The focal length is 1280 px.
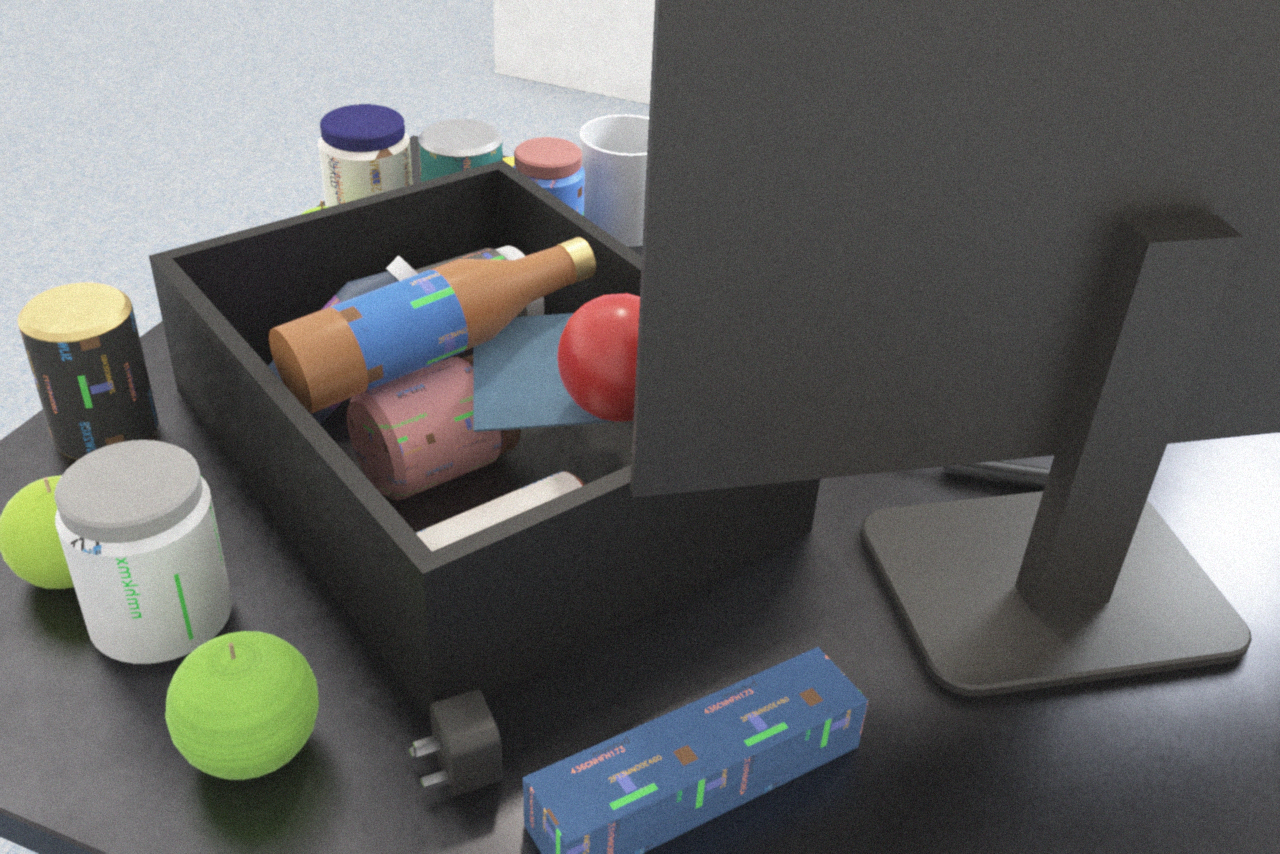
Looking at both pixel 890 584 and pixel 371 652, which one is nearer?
pixel 371 652

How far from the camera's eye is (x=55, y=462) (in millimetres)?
921

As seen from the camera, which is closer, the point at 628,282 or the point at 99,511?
the point at 99,511

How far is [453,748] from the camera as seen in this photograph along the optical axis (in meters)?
0.683

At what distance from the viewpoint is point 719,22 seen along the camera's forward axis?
575 mm

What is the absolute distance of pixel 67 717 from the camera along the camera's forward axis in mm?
740

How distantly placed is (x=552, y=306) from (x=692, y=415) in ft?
1.259

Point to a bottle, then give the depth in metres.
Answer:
(415, 322), 0.841 metres

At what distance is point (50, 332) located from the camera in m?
0.858

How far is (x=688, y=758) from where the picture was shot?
68.3cm

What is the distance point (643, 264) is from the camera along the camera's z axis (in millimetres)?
647

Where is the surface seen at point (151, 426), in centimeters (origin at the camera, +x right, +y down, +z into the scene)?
(-35.8, 0.0, 93.9)

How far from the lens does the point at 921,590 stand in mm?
840

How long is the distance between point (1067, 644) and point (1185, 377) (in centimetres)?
18.7

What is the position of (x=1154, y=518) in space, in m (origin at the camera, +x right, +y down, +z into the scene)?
(0.365, 0.065, 0.909)

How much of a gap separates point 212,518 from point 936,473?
51.3 cm

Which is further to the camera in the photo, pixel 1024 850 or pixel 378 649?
pixel 378 649

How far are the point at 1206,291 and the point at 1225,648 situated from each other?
9.88 inches
